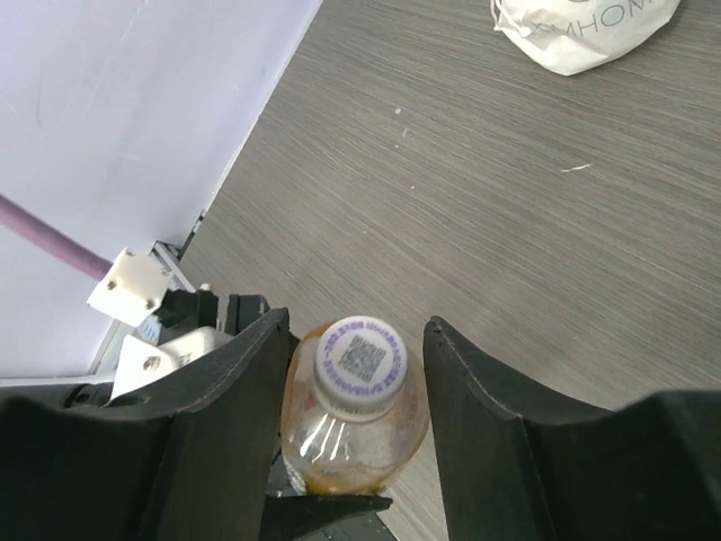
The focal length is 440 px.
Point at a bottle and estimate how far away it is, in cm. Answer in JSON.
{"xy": [356, 417], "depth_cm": 13.4}
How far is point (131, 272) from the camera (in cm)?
14.1
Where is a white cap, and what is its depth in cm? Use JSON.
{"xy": [362, 355], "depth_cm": 13.5}
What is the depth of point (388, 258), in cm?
47.0
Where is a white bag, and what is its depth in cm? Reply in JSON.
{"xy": [569, 36], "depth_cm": 35.1}
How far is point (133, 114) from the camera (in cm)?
58.8
